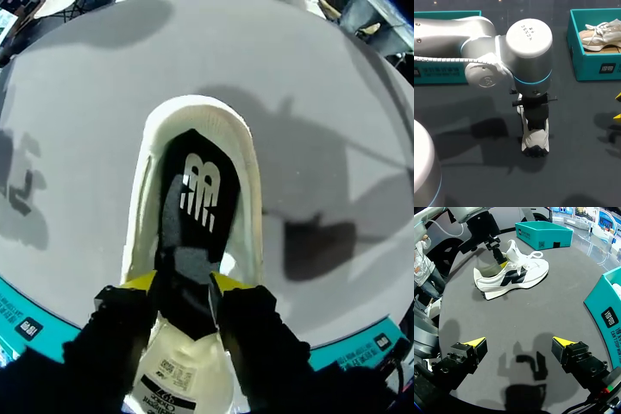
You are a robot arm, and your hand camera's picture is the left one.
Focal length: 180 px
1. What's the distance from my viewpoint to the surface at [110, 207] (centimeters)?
19 cm
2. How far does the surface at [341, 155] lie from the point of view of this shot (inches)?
7 in
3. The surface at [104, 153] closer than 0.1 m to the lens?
No
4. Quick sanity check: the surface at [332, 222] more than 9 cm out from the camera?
Yes
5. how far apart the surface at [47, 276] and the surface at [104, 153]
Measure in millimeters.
244 mm
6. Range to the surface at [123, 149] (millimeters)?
177 mm
